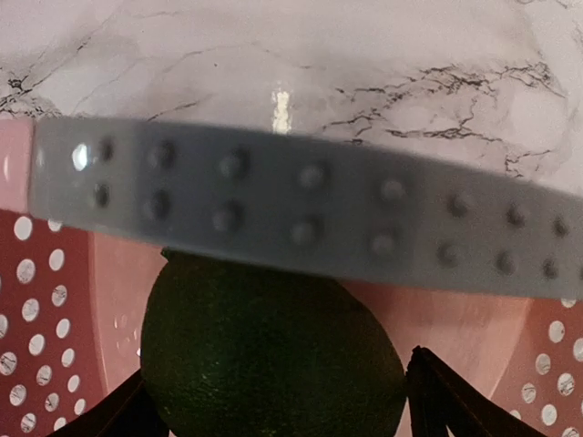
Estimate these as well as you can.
So how far away from us is the spot at <219, 276> in this picture?
(A) 11 mm (B) 21 mm (C) 72 mm (D) 39 mm
C
What's the distance to the spot at <379, 339> from the camera position?
(A) 132 mm (B) 79 mm (C) 28 mm (D) 48 mm
B
Work out how far the spot at <60, 285> is from the spot at <379, 339>.
(A) 114 mm (B) 64 mm
A
Find the depth of the spot at <60, 285>.
(A) 185 mm (B) 663 mm (C) 350 mm (D) 98 mm
D
Along the viewing direction, how far away is the spot at <156, 95>?
(A) 201 mm (B) 107 mm
B
How far is the spot at <547, 311> from me, looking through this camera?
(A) 44 mm (B) 192 mm (C) 92 mm
C
